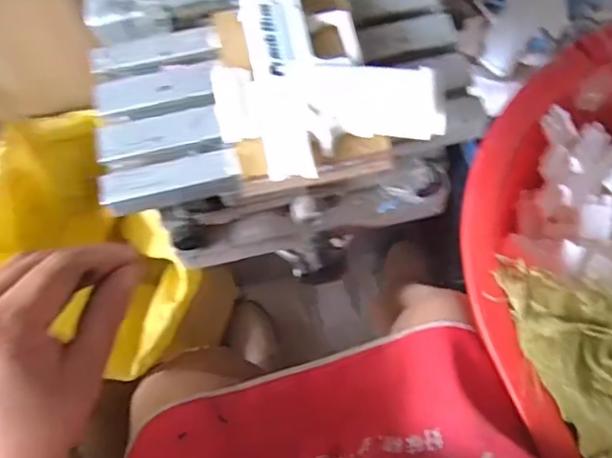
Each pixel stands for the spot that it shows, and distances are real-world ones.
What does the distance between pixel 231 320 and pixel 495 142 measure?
63.0 cm

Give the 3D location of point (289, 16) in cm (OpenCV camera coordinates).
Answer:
(-1.0, -13.2, 36.0)

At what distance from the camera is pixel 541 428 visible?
514mm

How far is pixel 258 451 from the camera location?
59.9 centimetres

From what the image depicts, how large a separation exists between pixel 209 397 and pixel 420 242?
0.502m

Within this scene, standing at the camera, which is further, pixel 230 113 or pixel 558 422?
pixel 558 422

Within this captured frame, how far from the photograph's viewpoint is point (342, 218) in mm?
407

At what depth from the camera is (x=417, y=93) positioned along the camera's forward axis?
1.071ft

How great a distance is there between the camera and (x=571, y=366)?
46.0 centimetres

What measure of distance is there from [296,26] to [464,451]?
41.3 centimetres

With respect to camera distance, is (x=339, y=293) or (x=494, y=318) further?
(x=339, y=293)

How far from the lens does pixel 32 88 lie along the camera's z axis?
32.53 inches

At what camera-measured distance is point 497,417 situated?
532mm

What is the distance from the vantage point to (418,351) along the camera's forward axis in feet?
1.961

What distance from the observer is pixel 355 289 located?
43.58 inches

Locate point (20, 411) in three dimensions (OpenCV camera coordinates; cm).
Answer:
(-12.3, 8.0, 26.2)

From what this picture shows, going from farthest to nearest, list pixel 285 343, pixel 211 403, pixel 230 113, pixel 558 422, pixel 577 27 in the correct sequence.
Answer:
pixel 285 343 → pixel 577 27 → pixel 211 403 → pixel 558 422 → pixel 230 113

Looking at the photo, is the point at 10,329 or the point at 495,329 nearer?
the point at 10,329

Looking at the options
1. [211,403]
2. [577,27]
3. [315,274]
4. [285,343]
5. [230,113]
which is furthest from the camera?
[285,343]

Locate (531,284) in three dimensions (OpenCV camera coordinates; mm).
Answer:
(217, 54, 534)

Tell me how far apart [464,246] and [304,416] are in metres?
0.252

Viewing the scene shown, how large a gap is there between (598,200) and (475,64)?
0.734 ft

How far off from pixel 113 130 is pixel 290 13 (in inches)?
5.20
